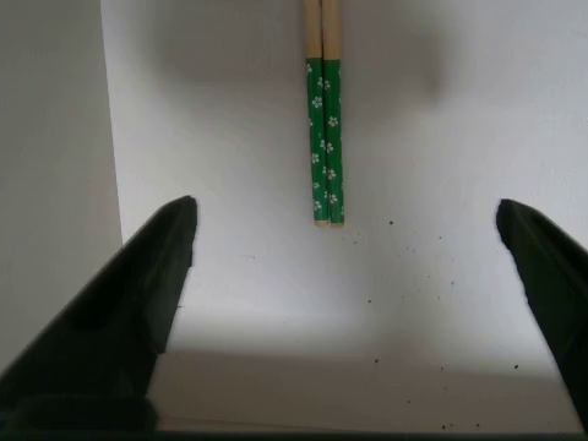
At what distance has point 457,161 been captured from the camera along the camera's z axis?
18.0 cm

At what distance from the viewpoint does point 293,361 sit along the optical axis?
0.755 ft

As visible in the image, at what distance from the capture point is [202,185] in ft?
0.639

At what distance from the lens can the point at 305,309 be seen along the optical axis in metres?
0.216

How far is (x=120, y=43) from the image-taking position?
0.176m

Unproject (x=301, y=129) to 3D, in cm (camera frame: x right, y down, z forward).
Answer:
(0.4, -4.1, 18.1)

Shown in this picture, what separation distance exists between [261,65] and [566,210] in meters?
0.157

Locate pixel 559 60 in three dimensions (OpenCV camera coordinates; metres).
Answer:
(0.111, -0.067, 0.161)

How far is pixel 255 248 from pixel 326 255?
3.6 cm

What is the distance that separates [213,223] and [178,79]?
68mm

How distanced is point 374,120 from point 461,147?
4.2 centimetres

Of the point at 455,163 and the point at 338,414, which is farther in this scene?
the point at 338,414

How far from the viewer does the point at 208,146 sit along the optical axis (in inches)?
7.38

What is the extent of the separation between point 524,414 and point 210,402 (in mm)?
190

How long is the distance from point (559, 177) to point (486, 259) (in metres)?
0.051

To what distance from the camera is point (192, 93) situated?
0.589ft

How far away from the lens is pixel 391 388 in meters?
0.233

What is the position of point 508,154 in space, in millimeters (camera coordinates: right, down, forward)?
(98, -30, 177)

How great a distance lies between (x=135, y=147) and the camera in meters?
0.192

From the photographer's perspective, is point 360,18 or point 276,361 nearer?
point 360,18
